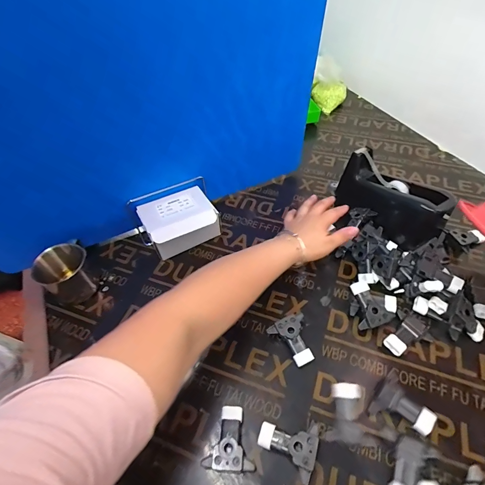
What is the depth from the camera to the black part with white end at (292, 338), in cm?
42.4
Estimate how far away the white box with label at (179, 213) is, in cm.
55.2
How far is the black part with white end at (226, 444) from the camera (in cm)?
35.5
